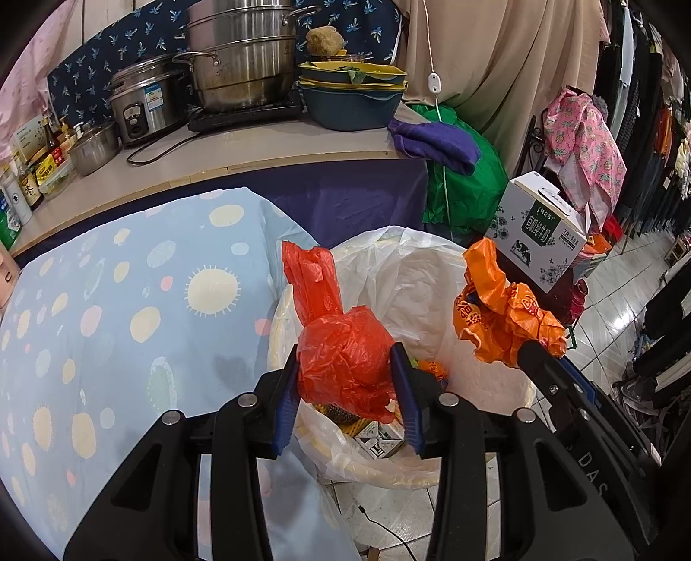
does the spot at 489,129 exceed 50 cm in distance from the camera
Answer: yes
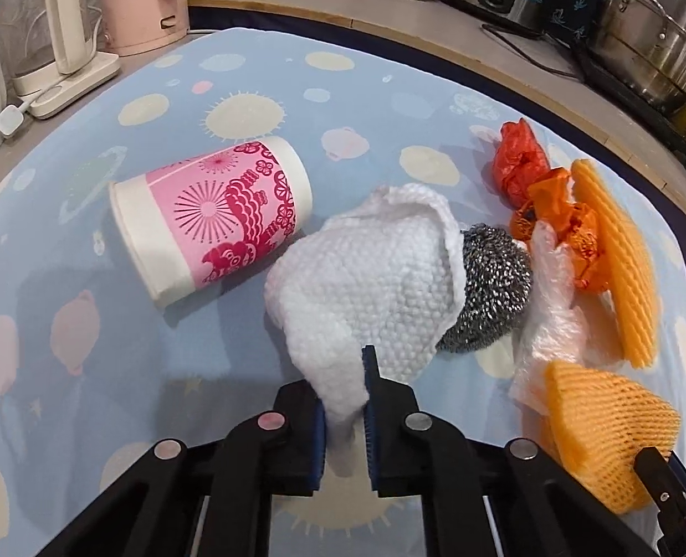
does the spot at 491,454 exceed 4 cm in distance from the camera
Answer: yes
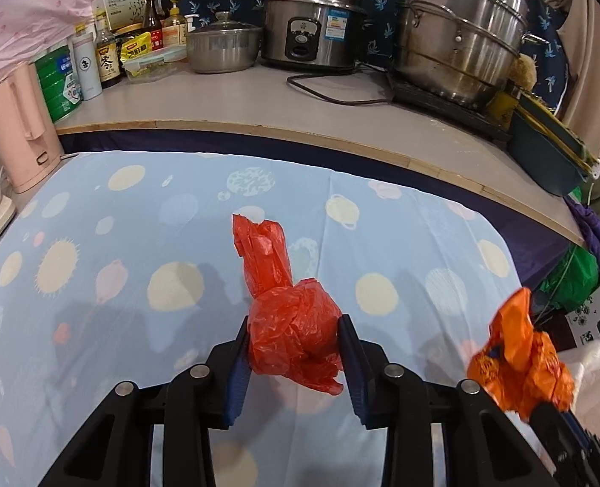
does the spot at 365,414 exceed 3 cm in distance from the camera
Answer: yes
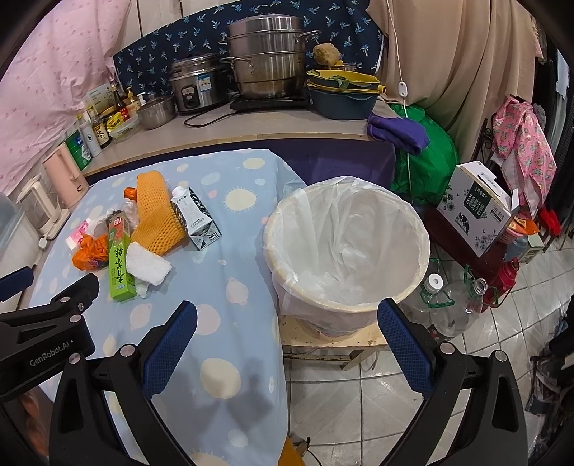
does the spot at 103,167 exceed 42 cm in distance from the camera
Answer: yes
